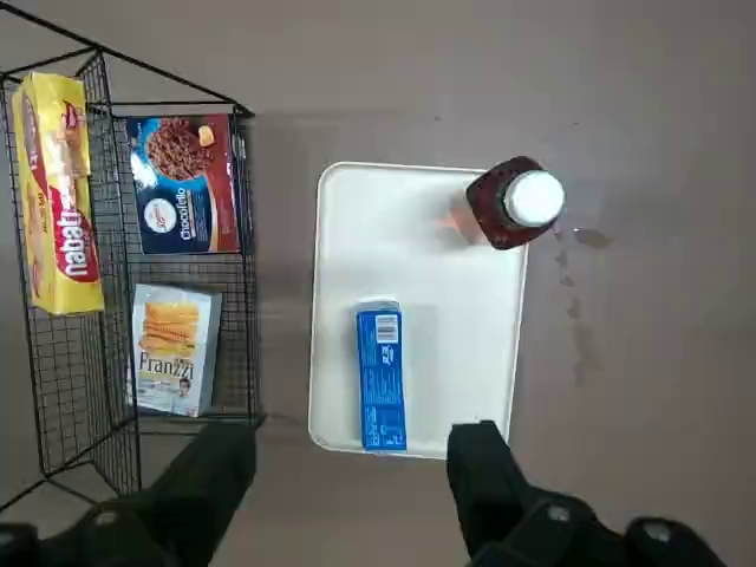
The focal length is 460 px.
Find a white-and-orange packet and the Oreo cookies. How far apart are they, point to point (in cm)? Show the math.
White-and-orange packet: at (171, 349), depth ≈ 56.0 cm
Oreo cookies: at (379, 378), depth ≈ 54.7 cm
Gap across the image ≈ 25.8 cm
Depth gap = 56.0 − 54.7 = 1.3 cm
Straight-line distance = √(gap across the image² + depth gap²) = √(25.8² + 1.3²) = 25.8 cm
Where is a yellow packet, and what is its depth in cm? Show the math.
Pixel: (53, 195)
Edge pixels: (46, 74), (67, 314)
Apparent size = √((67 − 46)² + (314 − 74)²) = 241 px
True size ≈ 19.4 cm
Depth = focal length × true size ÷ apparent size = 460 × 19.4 ÷ 241 = 37.0 cm
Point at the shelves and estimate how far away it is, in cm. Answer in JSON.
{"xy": [70, 391], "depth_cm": 62.5}
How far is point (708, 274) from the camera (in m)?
0.571
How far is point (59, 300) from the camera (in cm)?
38.2
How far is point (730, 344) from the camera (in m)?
0.582
